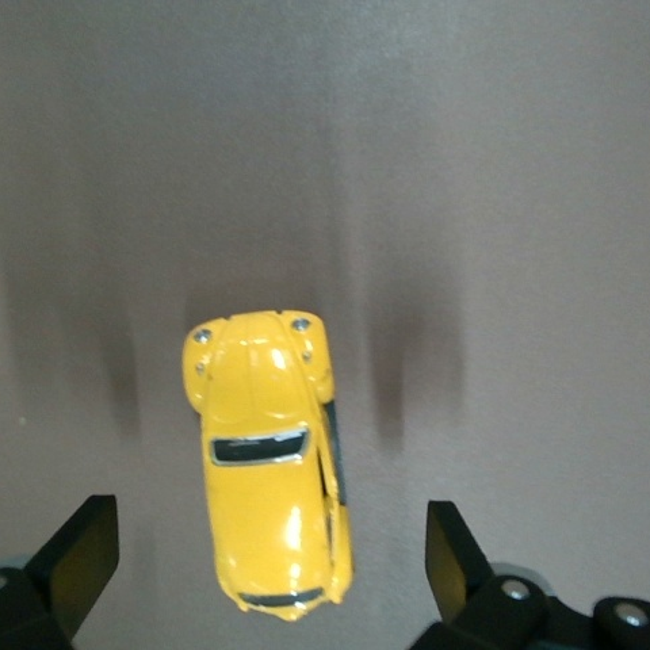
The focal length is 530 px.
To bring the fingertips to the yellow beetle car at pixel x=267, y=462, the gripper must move 1 millimeter to the left, 25 millimeters up and 8 millimeters back.
